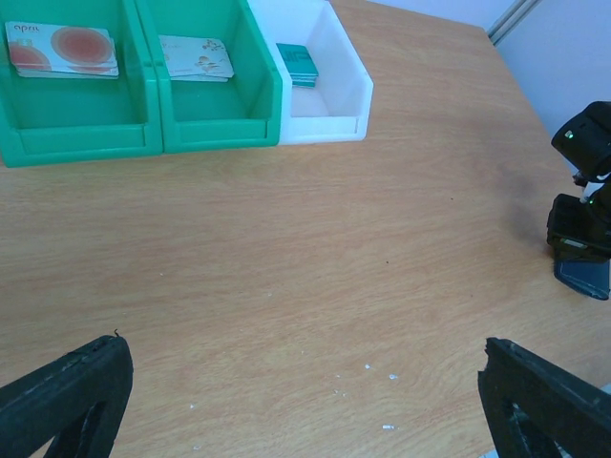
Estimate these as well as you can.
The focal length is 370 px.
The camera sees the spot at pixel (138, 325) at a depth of 0.30 m.
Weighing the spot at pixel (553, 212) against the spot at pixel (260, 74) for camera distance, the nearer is the spot at pixel (260, 74).
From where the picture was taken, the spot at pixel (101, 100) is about 0.37 m away.
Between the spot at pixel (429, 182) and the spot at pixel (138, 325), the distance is 0.40 m.
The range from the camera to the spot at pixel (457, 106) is 0.64 m.
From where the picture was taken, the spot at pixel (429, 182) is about 0.52 m away.
